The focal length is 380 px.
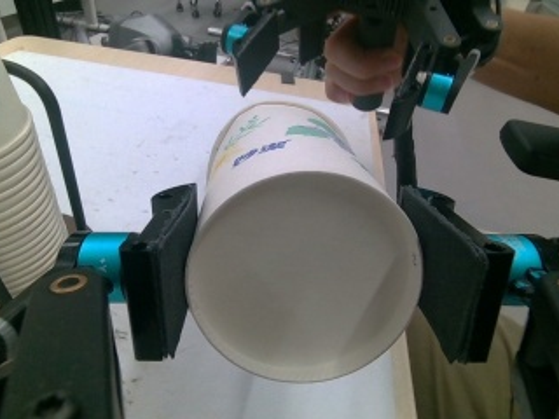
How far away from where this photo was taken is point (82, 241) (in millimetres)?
80

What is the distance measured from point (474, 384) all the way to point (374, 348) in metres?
0.289

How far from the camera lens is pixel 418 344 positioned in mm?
337

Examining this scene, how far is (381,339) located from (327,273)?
0.84 inches

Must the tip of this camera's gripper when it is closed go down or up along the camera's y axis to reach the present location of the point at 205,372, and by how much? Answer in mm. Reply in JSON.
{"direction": "down", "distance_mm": 84}

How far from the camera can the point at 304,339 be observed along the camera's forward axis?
88 mm

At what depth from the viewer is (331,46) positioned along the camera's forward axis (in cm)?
24.0

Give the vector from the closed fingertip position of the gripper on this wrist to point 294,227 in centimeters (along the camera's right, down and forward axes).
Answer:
(-0.2, -0.4, -3.4)

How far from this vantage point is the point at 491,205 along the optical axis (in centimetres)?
129.1

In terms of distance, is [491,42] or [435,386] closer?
[491,42]

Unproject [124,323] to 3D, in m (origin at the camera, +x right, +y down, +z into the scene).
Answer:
(-0.097, 0.072, 0.233)

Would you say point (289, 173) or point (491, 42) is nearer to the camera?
point (289, 173)

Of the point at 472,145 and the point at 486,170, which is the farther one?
the point at 472,145

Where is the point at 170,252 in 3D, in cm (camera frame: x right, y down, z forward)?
(-2.3, 0.9, 7.8)

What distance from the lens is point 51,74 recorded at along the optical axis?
473mm

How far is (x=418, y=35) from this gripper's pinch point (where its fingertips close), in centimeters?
13.3

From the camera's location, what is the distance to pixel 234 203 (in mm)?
77

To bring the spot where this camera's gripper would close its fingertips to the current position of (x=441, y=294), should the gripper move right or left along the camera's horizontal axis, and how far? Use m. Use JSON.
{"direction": "right", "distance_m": 0.030}

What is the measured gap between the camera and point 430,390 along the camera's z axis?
12.68 inches

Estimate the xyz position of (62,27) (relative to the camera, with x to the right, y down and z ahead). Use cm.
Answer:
(-137.9, -115.8, 233.1)

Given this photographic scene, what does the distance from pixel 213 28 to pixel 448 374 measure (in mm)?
2887

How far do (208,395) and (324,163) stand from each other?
0.172 metres

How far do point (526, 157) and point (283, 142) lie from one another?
335 millimetres

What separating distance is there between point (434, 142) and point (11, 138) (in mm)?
1630

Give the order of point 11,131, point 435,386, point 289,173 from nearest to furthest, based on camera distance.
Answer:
point 289,173 → point 11,131 → point 435,386

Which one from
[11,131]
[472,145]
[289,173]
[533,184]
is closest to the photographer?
[289,173]

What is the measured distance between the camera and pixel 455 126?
5.686ft
